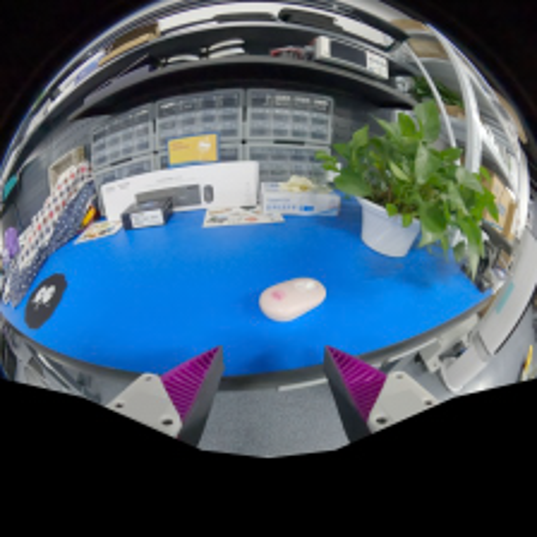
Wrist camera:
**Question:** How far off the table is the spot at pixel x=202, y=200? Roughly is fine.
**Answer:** 3 cm

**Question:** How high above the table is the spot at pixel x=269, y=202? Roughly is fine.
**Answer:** 4 cm

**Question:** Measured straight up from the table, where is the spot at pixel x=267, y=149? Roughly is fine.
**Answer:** 17 cm

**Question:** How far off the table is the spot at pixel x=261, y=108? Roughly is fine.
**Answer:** 32 cm

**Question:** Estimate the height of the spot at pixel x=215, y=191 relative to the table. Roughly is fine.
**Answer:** 6 cm

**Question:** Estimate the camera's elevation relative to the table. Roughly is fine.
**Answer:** 22 cm

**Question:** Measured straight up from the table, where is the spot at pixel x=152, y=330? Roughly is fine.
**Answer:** 0 cm

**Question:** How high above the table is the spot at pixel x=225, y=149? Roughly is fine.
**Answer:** 18 cm

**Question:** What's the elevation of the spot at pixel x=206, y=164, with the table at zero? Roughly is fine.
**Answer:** 14 cm

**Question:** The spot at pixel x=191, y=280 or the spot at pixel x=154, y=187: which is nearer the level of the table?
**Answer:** the spot at pixel x=191, y=280

